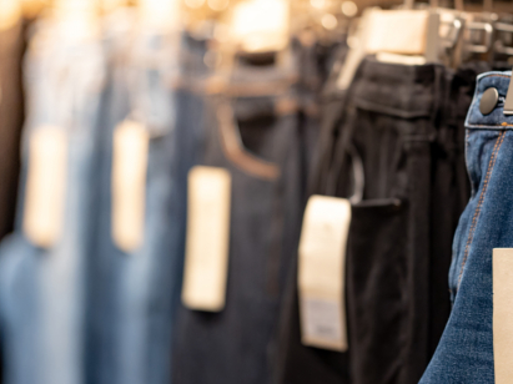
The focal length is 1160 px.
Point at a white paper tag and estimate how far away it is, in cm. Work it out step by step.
Position in the image: (323, 272)
Edge pixels: (322, 347), (325, 197)
Size in the image = sqrt((325 - 322)^2 + (347 - 197)^2) = 150 px
Real size ≈ 12.7 cm
Distance from the camera = focal length * real size / size in the image = 1160 * 12.7 / 150 = 98.2 cm
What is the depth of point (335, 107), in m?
1.025
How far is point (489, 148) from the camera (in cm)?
79.8
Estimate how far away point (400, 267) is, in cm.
93.9
